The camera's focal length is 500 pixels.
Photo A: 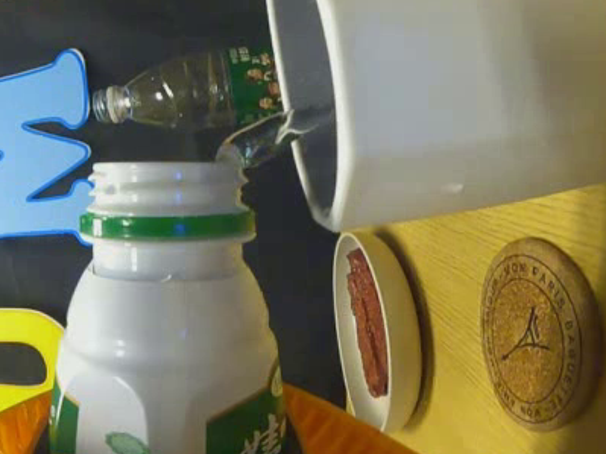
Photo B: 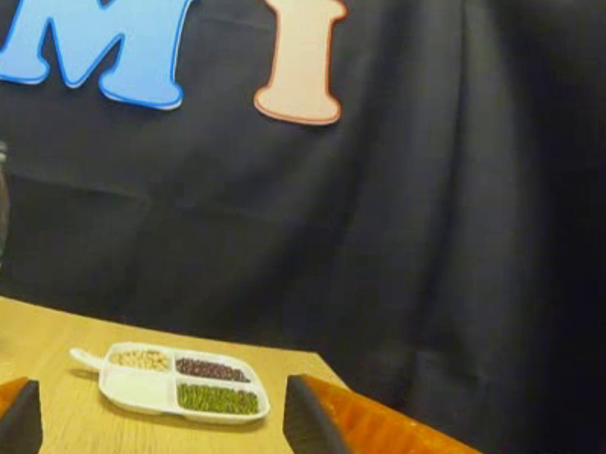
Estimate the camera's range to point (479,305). 75.3 cm.
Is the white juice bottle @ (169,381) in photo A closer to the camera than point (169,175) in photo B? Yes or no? Yes.
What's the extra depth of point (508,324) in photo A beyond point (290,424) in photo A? 7.3 cm.
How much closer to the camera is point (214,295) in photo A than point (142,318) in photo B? 70.3 cm.
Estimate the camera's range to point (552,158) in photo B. 70.5 cm.
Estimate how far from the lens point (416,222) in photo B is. 85.5 cm.
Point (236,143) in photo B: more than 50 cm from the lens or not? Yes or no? Yes.
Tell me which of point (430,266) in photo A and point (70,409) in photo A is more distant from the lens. Point (430,266) in photo A.
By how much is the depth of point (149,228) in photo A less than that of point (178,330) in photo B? 73.2 cm.
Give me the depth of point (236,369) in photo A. 9.7 cm.
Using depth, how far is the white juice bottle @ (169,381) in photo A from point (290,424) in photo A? 4.2 cm.
